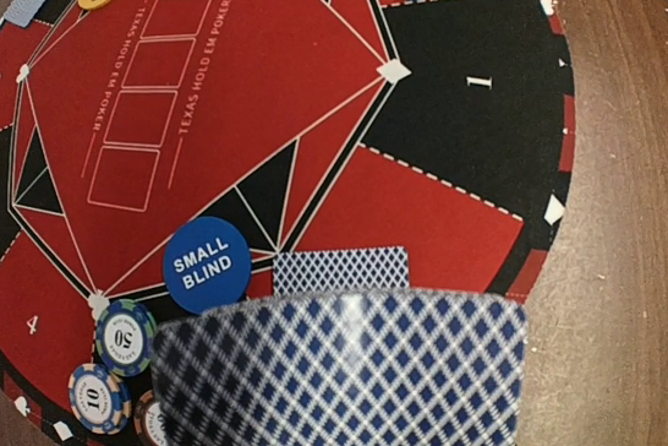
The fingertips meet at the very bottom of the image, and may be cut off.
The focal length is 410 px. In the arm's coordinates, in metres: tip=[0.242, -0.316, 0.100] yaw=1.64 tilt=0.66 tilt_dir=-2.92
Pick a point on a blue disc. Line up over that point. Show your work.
Blue disc: pixel (207, 264)
Going straight down, the gripper lands at: (360, 431)
Offset right in the image ≈ -0.085 m
Offset up in the image ≈ 0.052 m
Image right, in the arm's axes = (cos(yaw), sin(yaw)) = (cos(1.64), sin(1.64)) = (-0.069, 0.998)
Image up, in the arm's axes = (-sin(yaw), cos(yaw)) = (-0.998, -0.069)
Move = offset right × image right + offset up × image up = -0.085 × (-0.069, 0.998) + 0.052 × (-0.998, -0.069) = (-0.046, -0.088) m
Target = tip + move = (0.242, -0.316) + (-0.046, -0.088) = (0.196, -0.404) m
Length of the move = √((-0.046)² + (-0.088)²) = 0.099 m
Already lined up (within 0.02 m)? 0.099 ≥ 0.02, so no
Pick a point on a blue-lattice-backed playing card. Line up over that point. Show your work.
Blue-lattice-backed playing card: pixel (376, 267)
Going straight down, the gripper lands at: (360, 431)
Offset right in the image ≈ -0.003 m
Offset up in the image ≈ 0.051 m
Image right, in the arm's axes = (cos(yaw), sin(yaw)) = (cos(1.64), sin(1.64)) = (-0.069, 0.998)
Image up, in the arm's axes = (-sin(yaw), cos(yaw)) = (-0.998, -0.069)
Move = offset right × image right + offset up × image up = -0.003 × (-0.069, 0.998) + 0.051 × (-0.998, -0.069) = (-0.051, -0.007) m
Target = tip + move = (0.242, -0.316) + (-0.051, -0.007) = (0.191, -0.323) m
Length of the move = √((-0.051)² + (-0.007)²) = 0.051 m
Already lined up (within 0.02 m)? 0.051 ≥ 0.02, so no
